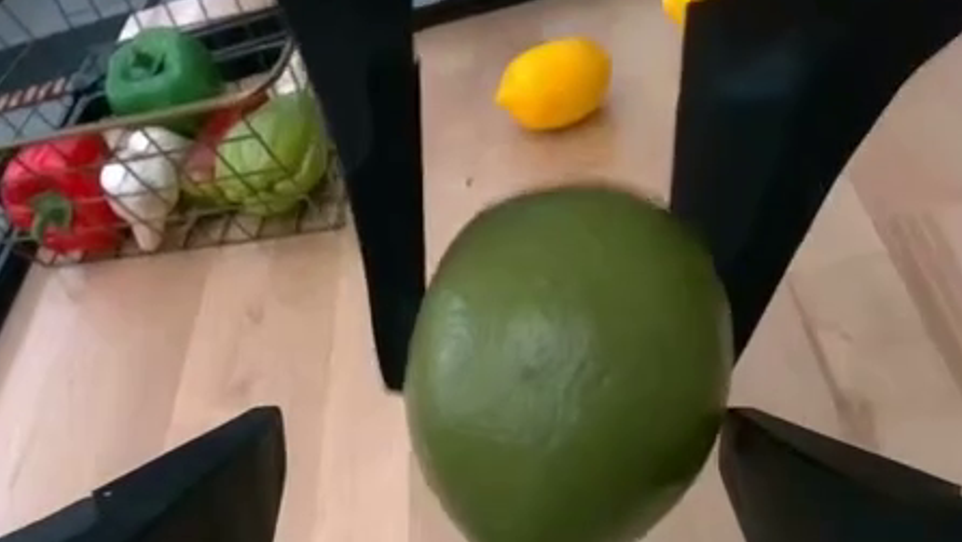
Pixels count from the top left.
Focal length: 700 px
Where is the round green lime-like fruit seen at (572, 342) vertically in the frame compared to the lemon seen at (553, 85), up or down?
down
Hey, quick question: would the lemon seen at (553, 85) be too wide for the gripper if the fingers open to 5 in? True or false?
false
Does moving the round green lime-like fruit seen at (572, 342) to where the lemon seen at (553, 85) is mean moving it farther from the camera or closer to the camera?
farther
